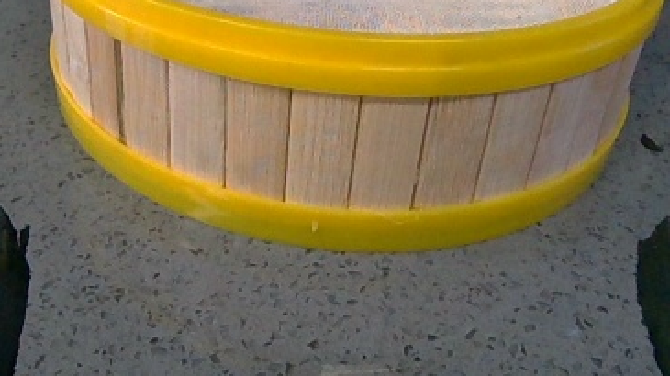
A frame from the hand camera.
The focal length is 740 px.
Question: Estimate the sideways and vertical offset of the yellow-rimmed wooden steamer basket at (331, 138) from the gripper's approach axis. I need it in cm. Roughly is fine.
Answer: Right 1 centimeter, down 3 centimeters.

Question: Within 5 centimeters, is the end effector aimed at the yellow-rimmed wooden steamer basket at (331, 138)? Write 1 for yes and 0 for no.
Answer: 1

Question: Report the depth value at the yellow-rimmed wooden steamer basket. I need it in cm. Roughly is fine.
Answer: 19 centimeters.

